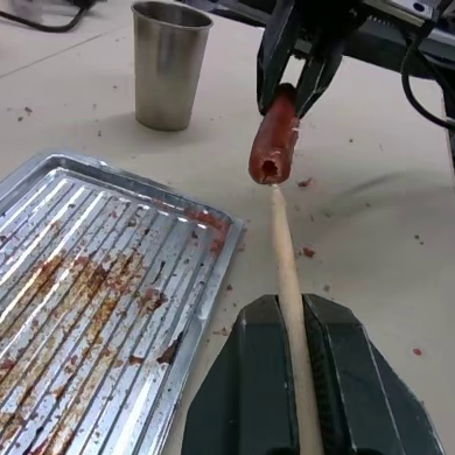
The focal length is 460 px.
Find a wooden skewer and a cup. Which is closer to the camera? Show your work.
Wooden skewer: pixel (286, 263), depth: about 11.9 cm
Cup: pixel (166, 64), depth: about 36.8 cm
Comparison: 11.9 < 36.8
Closer to the camera: wooden skewer
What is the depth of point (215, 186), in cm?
35.6
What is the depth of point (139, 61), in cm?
37.6
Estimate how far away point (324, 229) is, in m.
0.34
